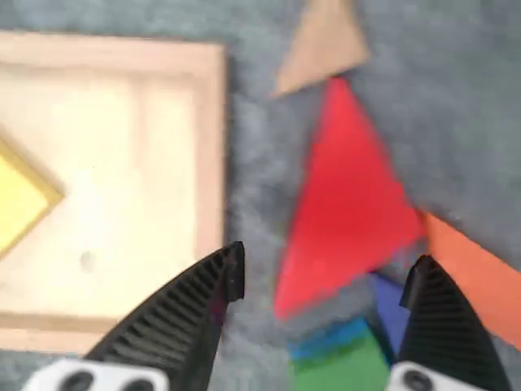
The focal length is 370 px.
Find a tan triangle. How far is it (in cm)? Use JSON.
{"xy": [321, 45], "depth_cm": 12.4}
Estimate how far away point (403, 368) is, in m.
0.073
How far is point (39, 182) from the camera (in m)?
0.142
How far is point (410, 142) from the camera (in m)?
0.140
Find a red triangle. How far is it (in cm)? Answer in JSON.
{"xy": [346, 204], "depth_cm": 13.8}
